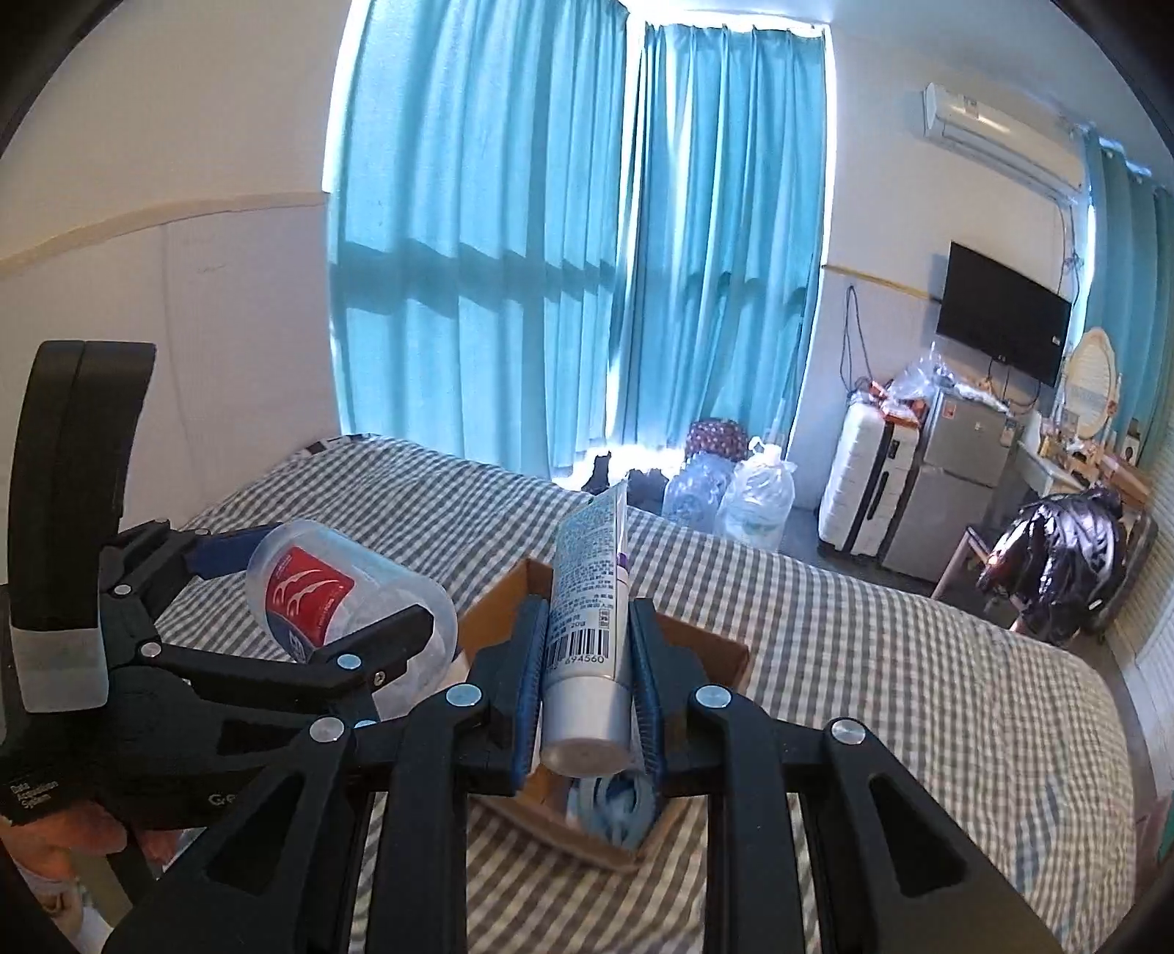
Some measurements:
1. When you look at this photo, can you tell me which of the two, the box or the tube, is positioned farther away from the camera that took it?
the box
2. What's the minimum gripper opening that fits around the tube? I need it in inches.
Looks like 0.8 inches.
